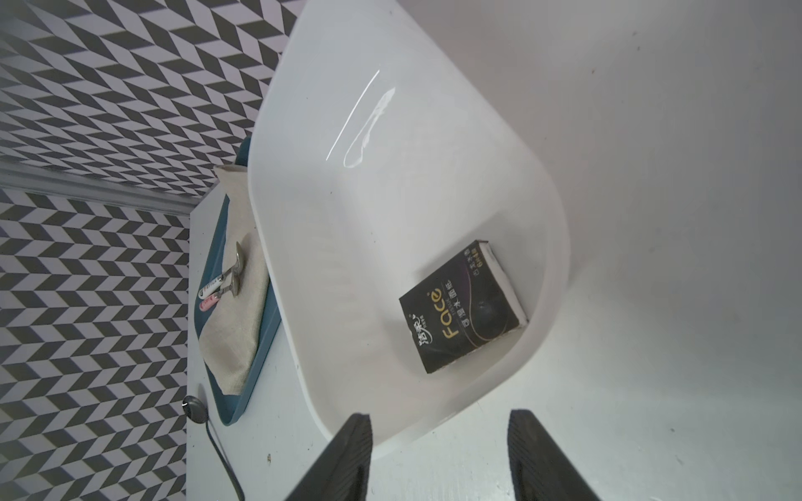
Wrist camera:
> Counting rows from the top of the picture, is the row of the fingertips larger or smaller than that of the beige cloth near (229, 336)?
Larger.
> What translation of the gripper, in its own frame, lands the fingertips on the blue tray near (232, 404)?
Left 241 millimeters / down 234 millimeters / forward 184 millimeters.
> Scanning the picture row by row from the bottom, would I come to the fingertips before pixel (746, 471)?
No.
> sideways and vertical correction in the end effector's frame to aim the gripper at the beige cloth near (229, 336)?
Left 238 millimeters / down 153 millimeters.
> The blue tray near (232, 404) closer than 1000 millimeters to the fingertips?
Yes.
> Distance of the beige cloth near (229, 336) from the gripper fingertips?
354 millimeters.
